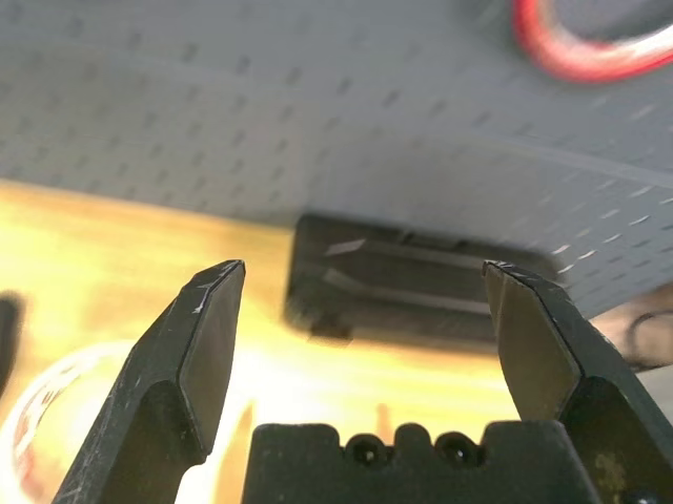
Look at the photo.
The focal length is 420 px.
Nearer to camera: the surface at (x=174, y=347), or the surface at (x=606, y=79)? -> the surface at (x=174, y=347)
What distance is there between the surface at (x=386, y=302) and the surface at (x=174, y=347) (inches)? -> about 7.5 inches
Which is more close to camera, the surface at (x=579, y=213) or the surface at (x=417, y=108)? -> the surface at (x=417, y=108)
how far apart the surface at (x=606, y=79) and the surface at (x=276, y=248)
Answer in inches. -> about 8.3 inches
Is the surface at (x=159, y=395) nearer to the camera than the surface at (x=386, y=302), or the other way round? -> the surface at (x=159, y=395)
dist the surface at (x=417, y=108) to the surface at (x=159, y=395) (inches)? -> about 7.0 inches
